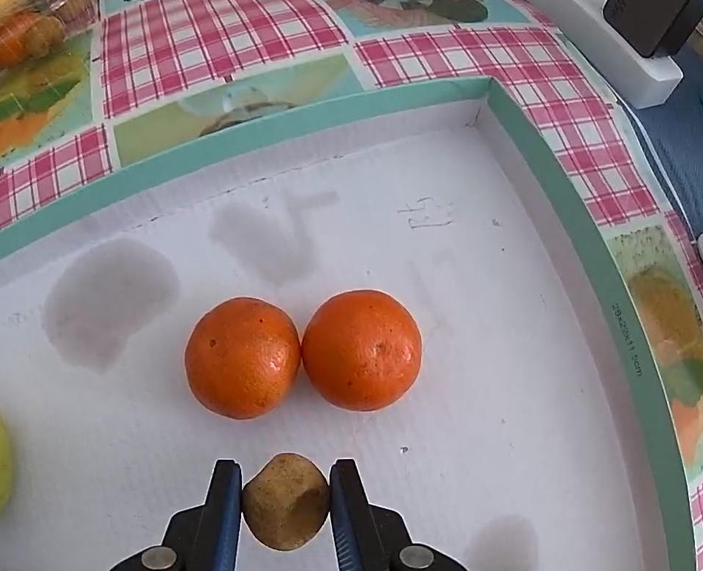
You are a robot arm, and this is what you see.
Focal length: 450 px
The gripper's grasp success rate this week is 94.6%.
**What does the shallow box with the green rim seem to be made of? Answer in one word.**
Cardboard

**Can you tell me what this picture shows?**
A gripper holds a small brown lumpy object over a white box with a green rim, where two orange fruits sit side by side, on a patterned tablecloth.

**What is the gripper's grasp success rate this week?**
The gripper's grasp success rate this week is 94.6%.

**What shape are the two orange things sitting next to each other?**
Round, like balls

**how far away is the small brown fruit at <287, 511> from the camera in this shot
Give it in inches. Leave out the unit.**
4.0

